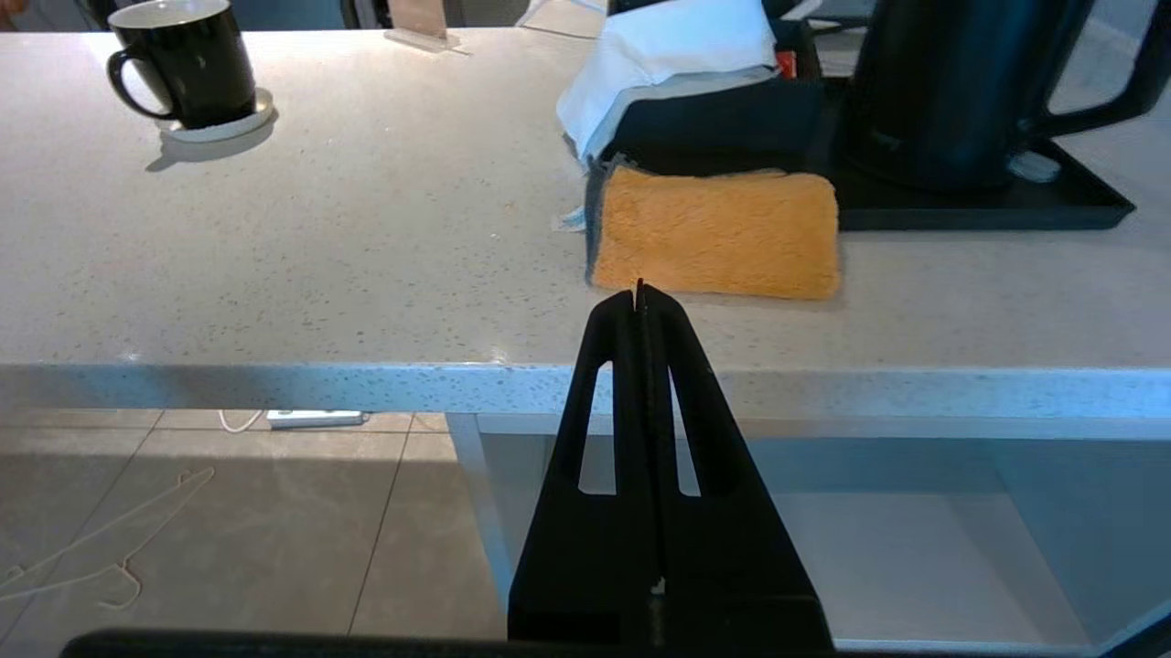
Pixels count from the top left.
Query: Give the 3D distance separating the cup at (180, 39) and the kettle at (961, 58). (in centimetres)
Result: 55.7
Query: The cup or the fuzzy orange cloth: which one is nearer the camera?
Result: fuzzy orange cloth
Query: How long would the fuzzy orange cloth be if I held it up to a ruler? (in centimetres)
Result: 13.5
